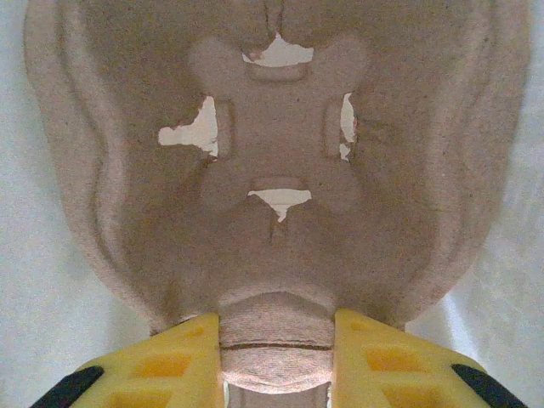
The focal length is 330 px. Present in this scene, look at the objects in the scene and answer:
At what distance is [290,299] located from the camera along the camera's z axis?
86mm

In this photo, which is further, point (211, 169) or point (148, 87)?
point (211, 169)

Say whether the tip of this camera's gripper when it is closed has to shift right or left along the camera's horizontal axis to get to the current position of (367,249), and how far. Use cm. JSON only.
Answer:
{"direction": "right", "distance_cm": 2.7}

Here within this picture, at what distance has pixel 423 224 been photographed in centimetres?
8.5

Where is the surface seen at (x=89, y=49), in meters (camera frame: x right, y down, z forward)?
(-0.039, -0.033, 0.070)

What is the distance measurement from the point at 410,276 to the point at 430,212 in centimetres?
1.7

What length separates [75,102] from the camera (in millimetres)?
71

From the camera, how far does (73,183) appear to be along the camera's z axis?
0.076 m

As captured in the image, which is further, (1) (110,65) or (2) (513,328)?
(2) (513,328)

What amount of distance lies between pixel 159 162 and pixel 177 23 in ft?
0.121

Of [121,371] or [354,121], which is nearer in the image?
[121,371]

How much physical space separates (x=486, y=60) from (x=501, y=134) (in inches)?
0.64

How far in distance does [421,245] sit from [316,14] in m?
0.068

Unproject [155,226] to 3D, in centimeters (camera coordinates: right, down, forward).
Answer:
(-3.4, 0.6, 9.4)

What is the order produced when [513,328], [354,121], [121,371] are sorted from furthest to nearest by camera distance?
[513,328], [354,121], [121,371]

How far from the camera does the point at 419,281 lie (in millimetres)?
84

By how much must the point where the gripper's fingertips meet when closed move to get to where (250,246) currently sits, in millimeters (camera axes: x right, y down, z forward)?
(-8, -23, 6)

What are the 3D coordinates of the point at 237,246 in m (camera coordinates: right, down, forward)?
(-0.011, 0.013, 0.101)

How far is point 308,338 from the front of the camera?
87 mm

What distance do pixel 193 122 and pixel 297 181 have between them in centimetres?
4.0

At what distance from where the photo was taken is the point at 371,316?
8.9 cm

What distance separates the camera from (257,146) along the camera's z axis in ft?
0.372

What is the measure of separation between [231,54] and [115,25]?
0.037m

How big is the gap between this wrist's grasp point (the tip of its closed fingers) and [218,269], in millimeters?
24

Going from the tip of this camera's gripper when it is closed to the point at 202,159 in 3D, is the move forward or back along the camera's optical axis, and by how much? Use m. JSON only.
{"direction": "forward", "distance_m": 0.018}

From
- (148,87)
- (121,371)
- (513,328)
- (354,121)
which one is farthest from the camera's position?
(513,328)

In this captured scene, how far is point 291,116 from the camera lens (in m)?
0.111
